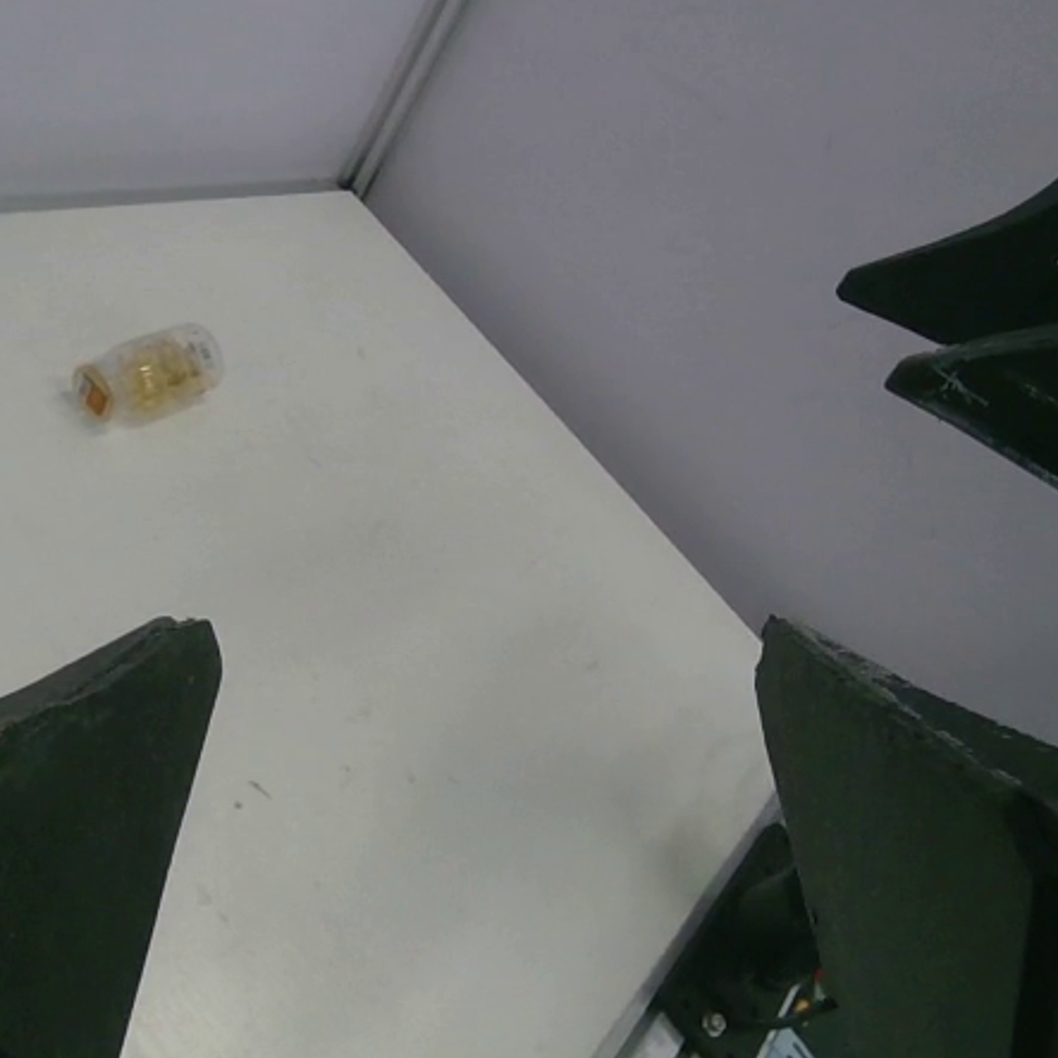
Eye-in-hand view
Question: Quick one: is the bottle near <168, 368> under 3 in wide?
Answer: yes

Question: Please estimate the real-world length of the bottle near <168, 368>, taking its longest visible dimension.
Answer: 4 in

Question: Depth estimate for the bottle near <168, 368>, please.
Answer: 25 in

